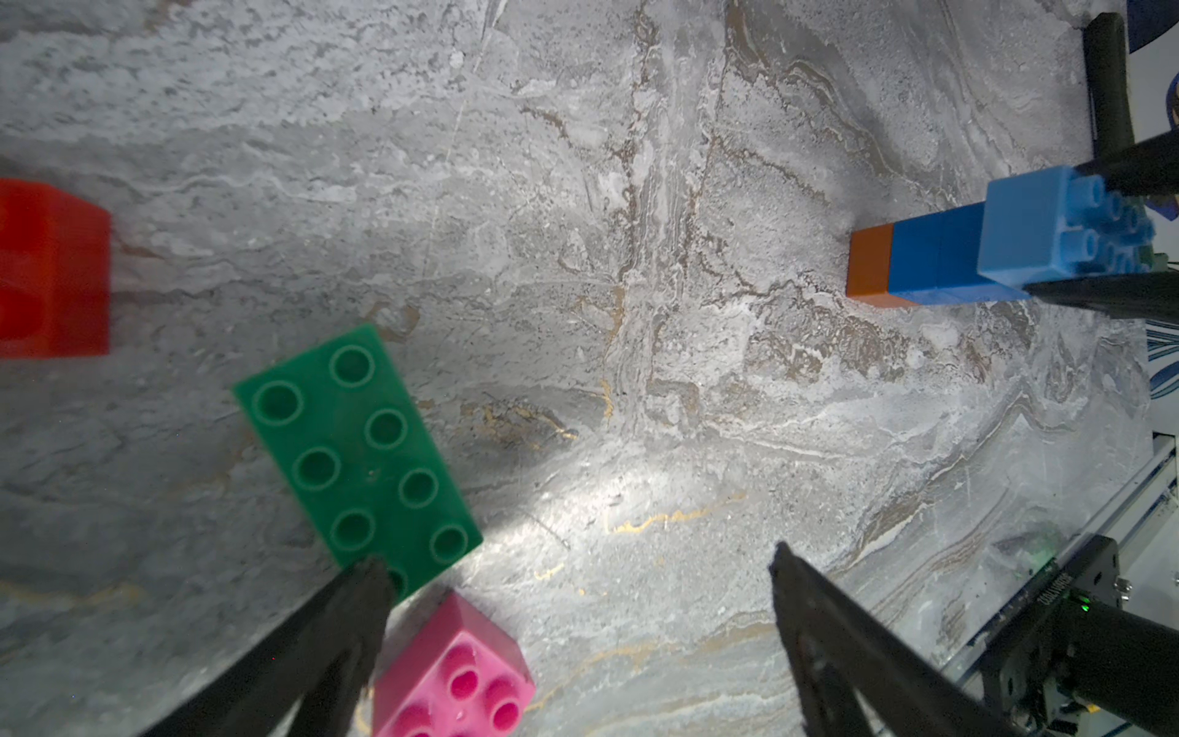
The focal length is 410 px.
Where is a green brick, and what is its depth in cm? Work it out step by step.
Position in the image: (329, 408)
Edge pixels: (300, 354), (424, 583)
Apparent span = √((424 − 300)² + (583 − 354)²) = 260 px
Physical span ≈ 6.1 cm
Depth = focal length × physical span ÷ apparent span = 410 × 6.1 ÷ 260 = 9.6 cm
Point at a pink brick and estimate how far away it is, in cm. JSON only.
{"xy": [456, 686], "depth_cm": 11.2}
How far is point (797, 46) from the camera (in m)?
0.188
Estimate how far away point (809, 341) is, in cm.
19.4
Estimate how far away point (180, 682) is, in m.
0.101
